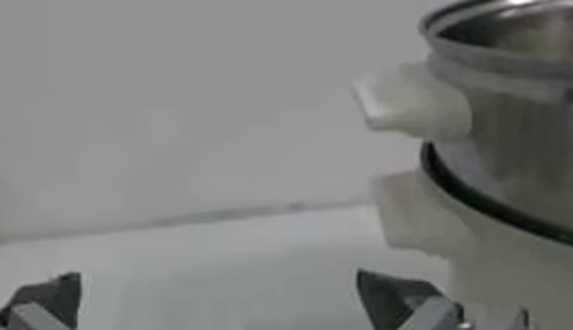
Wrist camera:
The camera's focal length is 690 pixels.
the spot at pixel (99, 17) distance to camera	66.9cm
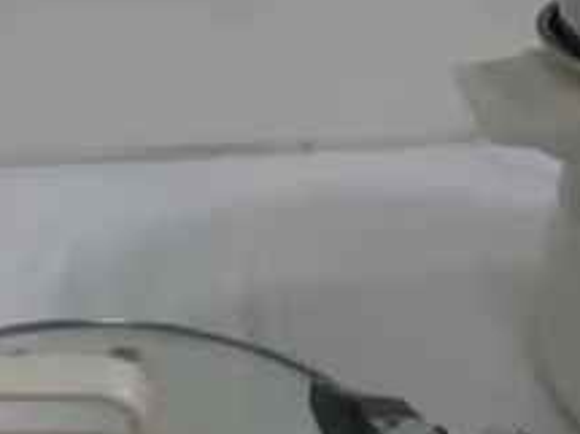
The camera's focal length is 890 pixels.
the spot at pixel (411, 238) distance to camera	54.6cm
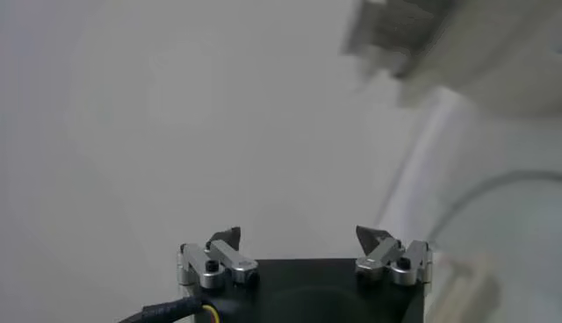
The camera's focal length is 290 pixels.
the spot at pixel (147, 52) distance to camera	70.6cm
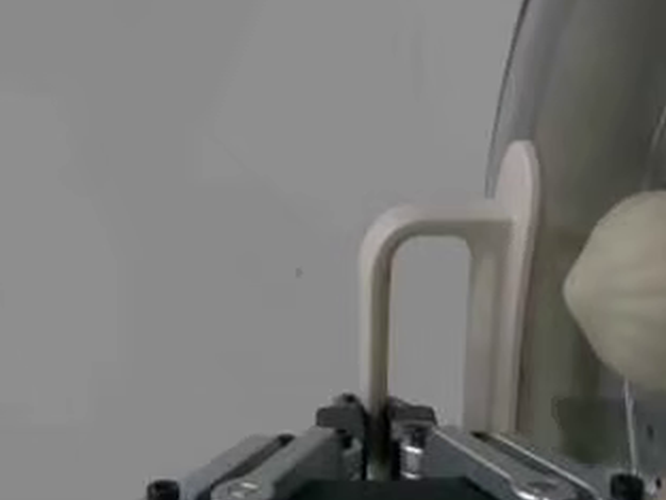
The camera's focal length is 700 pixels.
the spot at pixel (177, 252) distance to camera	55.3cm
